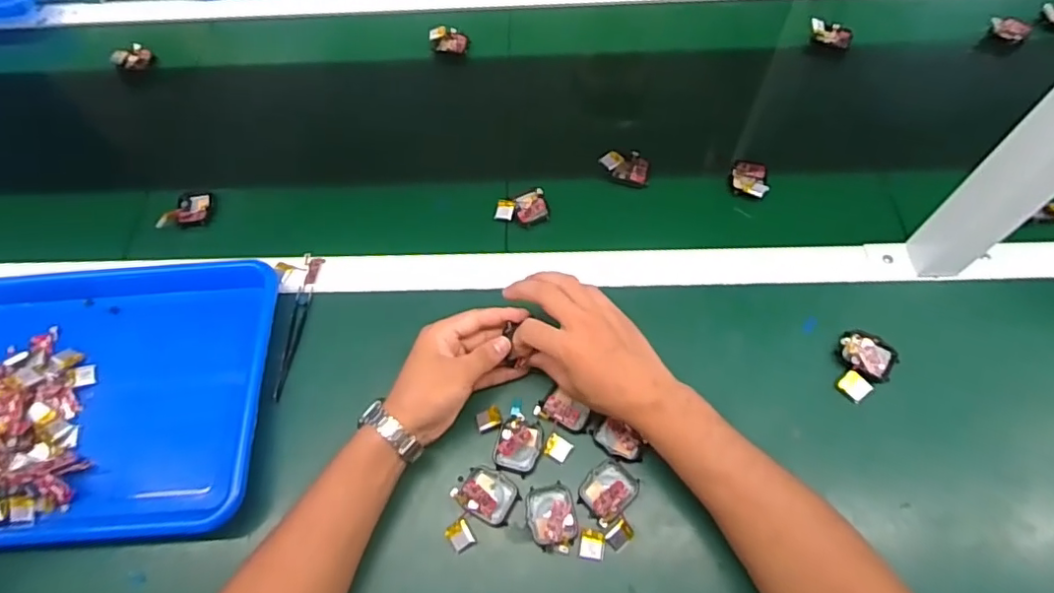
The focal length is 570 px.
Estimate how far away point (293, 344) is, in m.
0.557
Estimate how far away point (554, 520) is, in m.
0.468
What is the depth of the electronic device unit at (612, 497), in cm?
47.6
